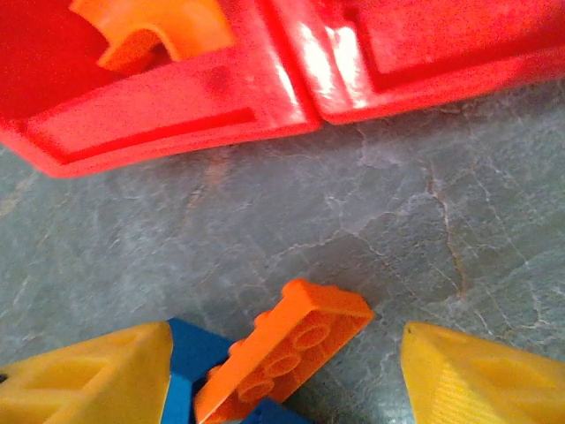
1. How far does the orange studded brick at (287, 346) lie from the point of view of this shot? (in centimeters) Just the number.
11.0
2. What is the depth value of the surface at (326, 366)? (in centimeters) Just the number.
12.8
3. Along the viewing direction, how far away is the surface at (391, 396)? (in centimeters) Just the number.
11.8
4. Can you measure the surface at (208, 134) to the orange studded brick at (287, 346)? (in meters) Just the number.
0.071
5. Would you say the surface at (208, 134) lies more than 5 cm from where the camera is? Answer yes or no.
Yes.
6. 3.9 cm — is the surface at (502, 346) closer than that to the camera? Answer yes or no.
No.
